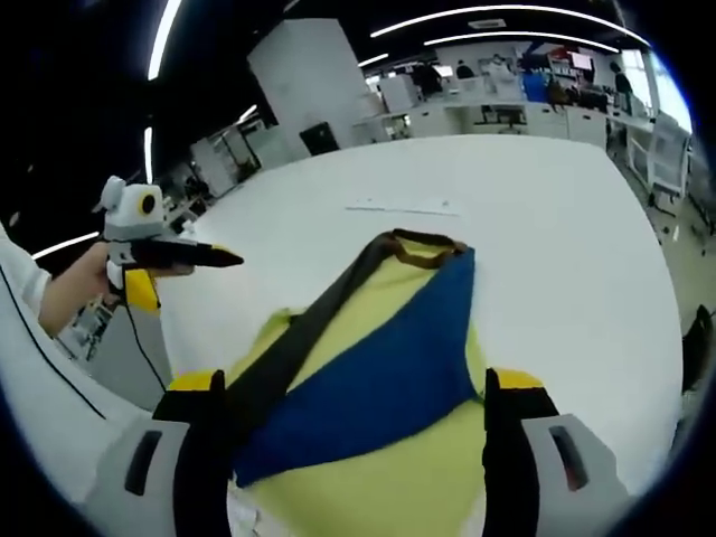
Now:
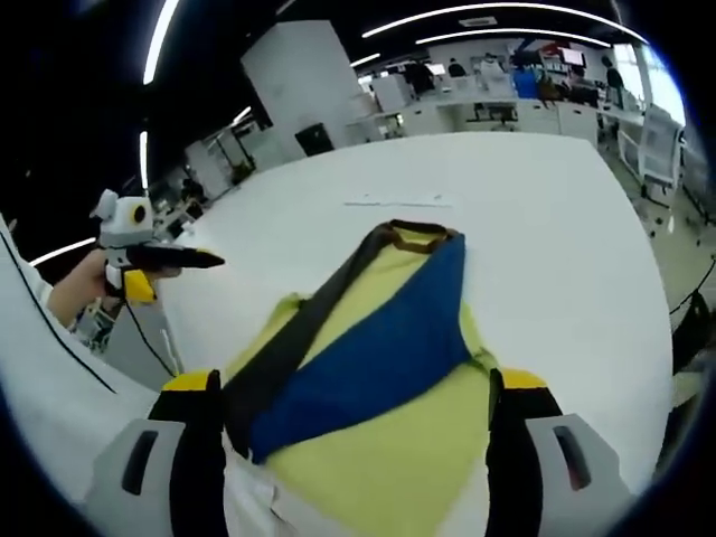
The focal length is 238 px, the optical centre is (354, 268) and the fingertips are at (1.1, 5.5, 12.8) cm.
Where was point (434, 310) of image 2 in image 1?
[439, 333]
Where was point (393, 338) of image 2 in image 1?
[392, 364]
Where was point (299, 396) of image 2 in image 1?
[293, 416]
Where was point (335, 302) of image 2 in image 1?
[331, 317]
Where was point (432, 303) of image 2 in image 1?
[437, 325]
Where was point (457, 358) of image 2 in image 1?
[461, 395]
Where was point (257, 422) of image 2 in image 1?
[247, 442]
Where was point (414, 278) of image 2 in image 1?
[418, 295]
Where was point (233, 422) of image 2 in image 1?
[231, 432]
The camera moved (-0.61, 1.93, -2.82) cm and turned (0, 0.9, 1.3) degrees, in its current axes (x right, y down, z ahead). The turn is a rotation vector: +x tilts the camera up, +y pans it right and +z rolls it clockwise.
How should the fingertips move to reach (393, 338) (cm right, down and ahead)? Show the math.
In image 1: (392, 364)
Lens distortion: too large to triangulate
Depth by eye ~ 27.3 cm
Right of the camera ~ 4.6 cm
Down from the camera ~ 8.3 cm
From the fingertips = (right, down, depth) - fingertips = (4.6, 8.3, 27.3) - (1.1, 5.5, 12.8) = (3.5, 2.8, 14.5) cm
Between the fingers? no
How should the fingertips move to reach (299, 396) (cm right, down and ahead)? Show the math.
In image 1: (293, 416)
Lens distortion: too large to triangulate
Depth by eye ~ 24.7 cm
Right of the camera ~ -6.5 cm
Down from the camera ~ 15.0 cm
From the fingertips = (right, down, depth) - fingertips = (-6.5, 15.0, 24.7) - (1.1, 5.5, 12.8) = (-7.6, 9.5, 11.9) cm
Between the fingers? no
